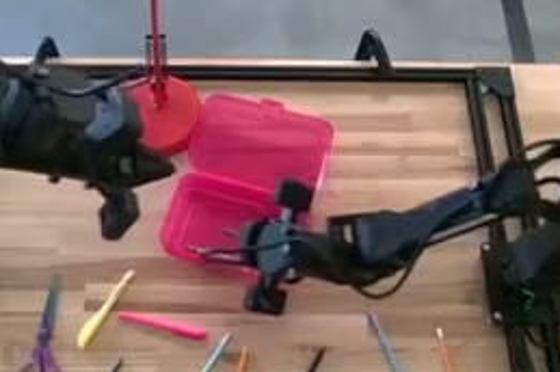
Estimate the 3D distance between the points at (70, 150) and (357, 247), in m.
0.360
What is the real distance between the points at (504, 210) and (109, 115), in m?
0.413
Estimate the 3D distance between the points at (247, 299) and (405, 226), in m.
0.252
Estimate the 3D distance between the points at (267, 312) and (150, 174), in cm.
28.6
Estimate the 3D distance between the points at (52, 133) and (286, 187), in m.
0.398
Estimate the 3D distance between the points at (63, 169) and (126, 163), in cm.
6.7
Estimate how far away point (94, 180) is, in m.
0.747
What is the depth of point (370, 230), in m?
0.815
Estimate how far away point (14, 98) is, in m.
0.622
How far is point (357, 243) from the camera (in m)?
0.824
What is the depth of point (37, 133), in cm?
63.8
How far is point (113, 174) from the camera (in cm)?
73.9
